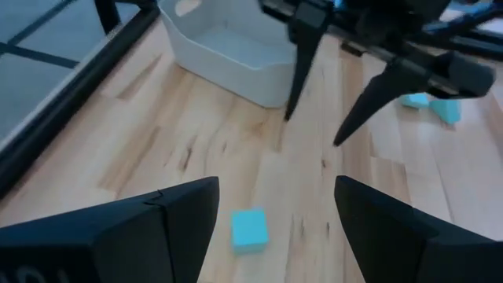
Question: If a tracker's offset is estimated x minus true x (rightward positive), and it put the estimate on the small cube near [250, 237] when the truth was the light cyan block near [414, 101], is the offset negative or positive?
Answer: negative

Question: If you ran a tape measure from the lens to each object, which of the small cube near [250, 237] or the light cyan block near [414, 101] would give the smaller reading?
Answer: the small cube

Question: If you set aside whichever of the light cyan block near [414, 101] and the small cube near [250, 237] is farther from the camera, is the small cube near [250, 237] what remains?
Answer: yes

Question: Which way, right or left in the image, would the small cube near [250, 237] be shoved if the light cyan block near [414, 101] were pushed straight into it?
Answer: left

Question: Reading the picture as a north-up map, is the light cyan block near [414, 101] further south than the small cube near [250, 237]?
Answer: no

